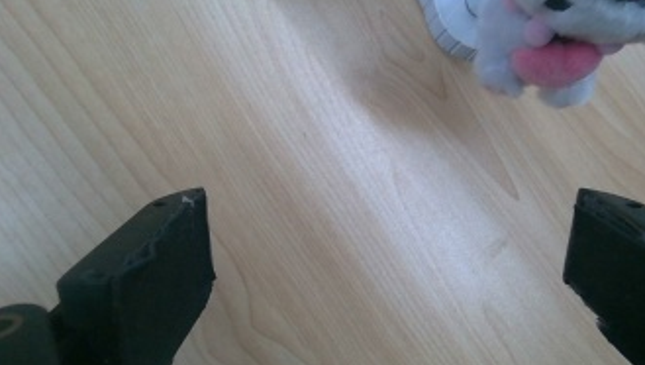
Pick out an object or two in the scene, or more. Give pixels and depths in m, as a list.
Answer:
- plush toy [612,8]: 0.124 m

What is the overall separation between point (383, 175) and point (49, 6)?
0.193m

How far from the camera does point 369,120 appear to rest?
23.6 cm

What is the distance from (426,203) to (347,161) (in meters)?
0.050

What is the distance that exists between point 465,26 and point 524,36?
8.7 centimetres

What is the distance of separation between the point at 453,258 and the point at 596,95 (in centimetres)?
13.4

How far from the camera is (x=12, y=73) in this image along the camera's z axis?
22.3 cm

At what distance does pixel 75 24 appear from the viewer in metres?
0.226

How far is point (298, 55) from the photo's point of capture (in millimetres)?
235

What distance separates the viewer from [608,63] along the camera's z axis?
0.250 metres

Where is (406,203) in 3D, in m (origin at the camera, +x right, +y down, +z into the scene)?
(0.047, 0.011, 0.235)

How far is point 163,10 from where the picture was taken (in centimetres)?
23.0

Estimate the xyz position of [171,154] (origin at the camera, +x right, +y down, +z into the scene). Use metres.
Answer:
(-0.078, -0.015, 0.227)

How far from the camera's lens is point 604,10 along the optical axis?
4.93 inches

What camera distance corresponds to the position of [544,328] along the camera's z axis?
23.7 centimetres
